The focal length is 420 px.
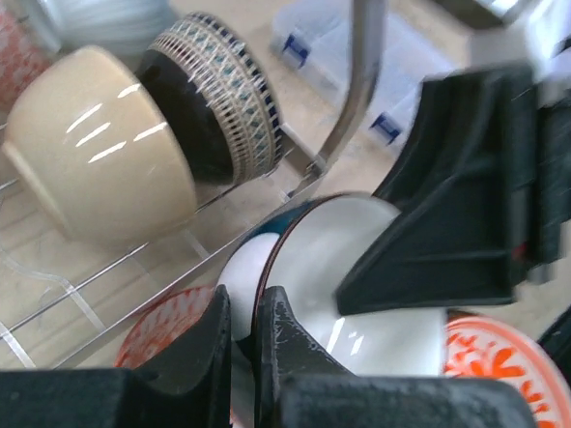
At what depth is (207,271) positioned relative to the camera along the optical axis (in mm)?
316

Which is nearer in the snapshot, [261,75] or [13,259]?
[261,75]

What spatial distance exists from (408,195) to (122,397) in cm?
18.6

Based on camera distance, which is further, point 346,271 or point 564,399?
point 564,399

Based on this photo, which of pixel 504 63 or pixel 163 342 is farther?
pixel 163 342

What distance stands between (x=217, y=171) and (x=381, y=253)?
11.7 centimetres

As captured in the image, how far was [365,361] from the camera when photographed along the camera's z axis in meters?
0.186

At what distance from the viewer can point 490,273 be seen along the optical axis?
0.188 meters

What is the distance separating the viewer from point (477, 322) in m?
0.280

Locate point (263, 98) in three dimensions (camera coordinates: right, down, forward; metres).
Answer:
(-0.013, -0.065, 0.234)

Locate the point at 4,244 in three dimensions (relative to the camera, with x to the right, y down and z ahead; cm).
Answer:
(-19.4, 2.1, 27.9)

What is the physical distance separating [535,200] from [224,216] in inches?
8.94

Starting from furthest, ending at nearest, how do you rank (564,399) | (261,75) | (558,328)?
(558,328) → (564,399) → (261,75)

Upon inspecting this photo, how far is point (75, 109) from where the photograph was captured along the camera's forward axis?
0.189 meters

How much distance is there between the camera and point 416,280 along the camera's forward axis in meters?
0.188

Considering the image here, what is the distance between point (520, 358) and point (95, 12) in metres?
0.355

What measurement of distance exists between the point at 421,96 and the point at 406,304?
0.106 meters

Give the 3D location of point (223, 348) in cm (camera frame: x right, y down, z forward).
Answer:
(-1.5, 3.2, 9.8)

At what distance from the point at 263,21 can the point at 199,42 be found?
0.266 meters

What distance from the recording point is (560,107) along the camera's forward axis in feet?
0.543

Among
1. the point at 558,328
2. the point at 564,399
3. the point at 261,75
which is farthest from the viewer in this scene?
the point at 558,328

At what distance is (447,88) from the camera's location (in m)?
0.197

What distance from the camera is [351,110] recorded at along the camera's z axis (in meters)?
0.257
